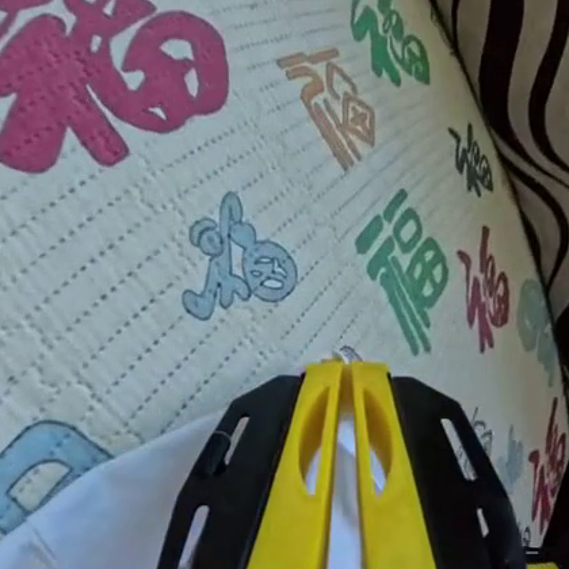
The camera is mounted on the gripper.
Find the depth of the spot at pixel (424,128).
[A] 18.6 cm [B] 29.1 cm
B
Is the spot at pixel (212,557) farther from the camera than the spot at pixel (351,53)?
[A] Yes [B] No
B
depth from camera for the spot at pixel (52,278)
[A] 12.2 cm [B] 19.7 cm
A
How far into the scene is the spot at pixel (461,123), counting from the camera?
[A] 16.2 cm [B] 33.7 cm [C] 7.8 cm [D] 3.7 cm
B
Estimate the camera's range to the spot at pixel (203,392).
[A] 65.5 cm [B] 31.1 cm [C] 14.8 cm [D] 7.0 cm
C
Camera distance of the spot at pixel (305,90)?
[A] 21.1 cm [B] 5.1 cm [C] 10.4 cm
A
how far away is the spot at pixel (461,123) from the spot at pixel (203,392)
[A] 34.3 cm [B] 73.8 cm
A
